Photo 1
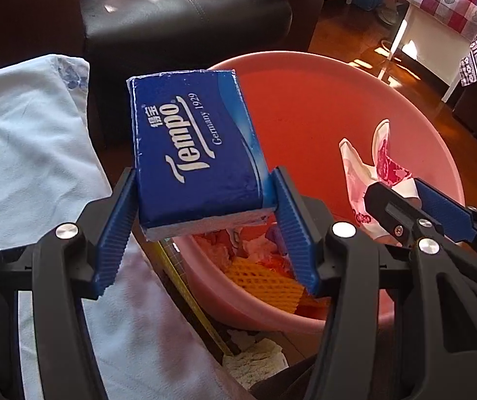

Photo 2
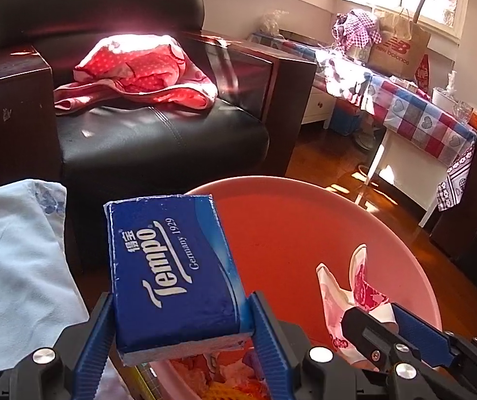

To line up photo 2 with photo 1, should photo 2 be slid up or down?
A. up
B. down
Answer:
A. up
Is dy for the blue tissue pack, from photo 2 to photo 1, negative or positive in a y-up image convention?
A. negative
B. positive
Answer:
B. positive
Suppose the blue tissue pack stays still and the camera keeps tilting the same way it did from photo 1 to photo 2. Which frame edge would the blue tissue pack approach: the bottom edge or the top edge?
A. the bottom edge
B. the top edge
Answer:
A. the bottom edge
